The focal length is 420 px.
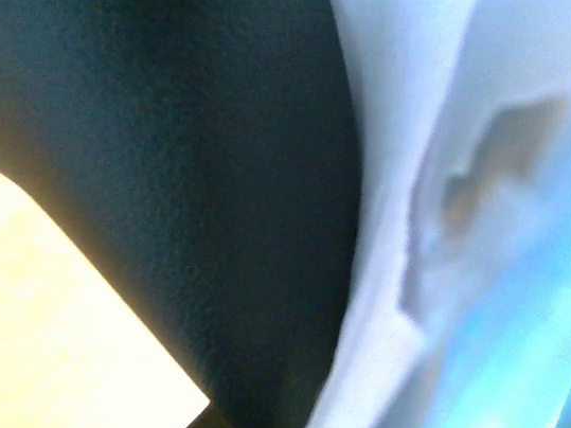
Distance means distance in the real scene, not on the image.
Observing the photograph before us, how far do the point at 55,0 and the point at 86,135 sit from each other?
0.016 m

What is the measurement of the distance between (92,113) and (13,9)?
1.4 cm

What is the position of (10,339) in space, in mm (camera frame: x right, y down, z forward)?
(-185, 84, 287)

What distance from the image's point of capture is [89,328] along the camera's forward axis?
1.002 ft

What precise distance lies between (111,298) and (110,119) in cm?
29.2

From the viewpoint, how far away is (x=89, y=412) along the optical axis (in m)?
0.298

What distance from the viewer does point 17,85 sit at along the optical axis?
5.0 centimetres

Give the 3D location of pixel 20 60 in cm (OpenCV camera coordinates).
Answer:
(-3.1, -1.8, 4.9)

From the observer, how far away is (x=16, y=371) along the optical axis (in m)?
0.286

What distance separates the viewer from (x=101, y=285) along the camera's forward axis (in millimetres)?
312

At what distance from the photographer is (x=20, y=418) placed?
283 mm

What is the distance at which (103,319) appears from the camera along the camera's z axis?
1.015ft

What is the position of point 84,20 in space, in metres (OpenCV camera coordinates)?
(-0.024, -0.023, 0.049)

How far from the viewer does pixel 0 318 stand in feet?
0.941

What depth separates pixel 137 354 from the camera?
0.315 metres
